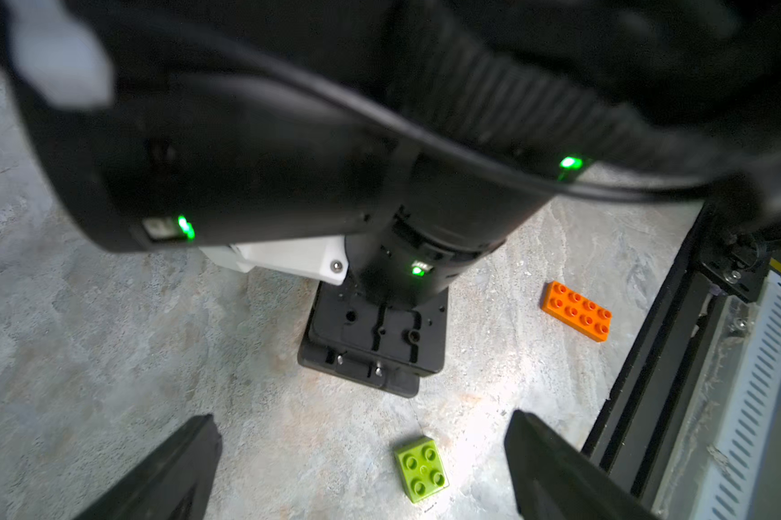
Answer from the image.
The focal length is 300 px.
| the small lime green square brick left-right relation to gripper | Right |
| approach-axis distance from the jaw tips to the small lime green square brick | 8 cm |
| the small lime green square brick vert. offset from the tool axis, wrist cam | Down: 17 cm |
